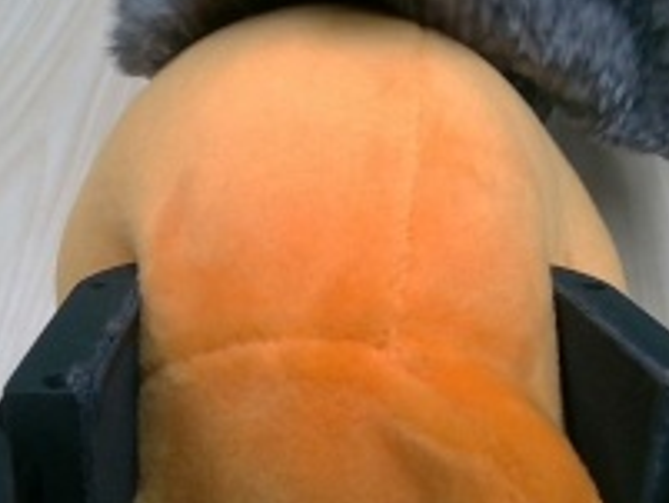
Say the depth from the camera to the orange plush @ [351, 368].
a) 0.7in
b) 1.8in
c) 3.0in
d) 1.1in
c)
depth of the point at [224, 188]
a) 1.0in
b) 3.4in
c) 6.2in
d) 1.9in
b)
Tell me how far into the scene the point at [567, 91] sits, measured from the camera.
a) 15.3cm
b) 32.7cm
a)
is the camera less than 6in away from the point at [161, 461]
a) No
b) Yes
b)
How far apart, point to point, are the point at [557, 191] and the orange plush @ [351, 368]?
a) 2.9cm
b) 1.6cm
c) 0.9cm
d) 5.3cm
d)
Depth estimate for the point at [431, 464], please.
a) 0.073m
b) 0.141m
a)
